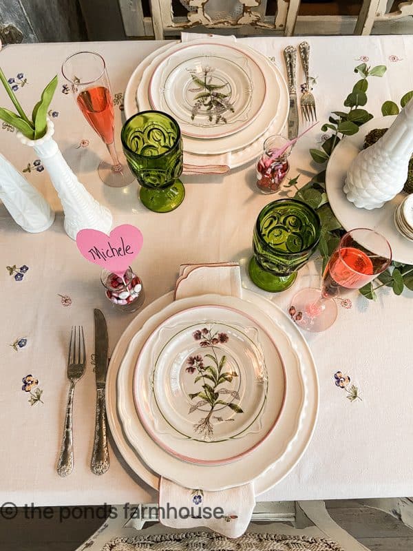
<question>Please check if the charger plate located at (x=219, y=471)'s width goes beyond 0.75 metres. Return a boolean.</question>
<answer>false</answer>
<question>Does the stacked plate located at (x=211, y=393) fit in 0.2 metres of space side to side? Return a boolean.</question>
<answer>false</answer>
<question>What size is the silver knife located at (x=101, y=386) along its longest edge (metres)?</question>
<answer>0.239</answer>
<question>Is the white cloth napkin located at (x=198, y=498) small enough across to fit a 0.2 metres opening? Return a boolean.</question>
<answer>true</answer>
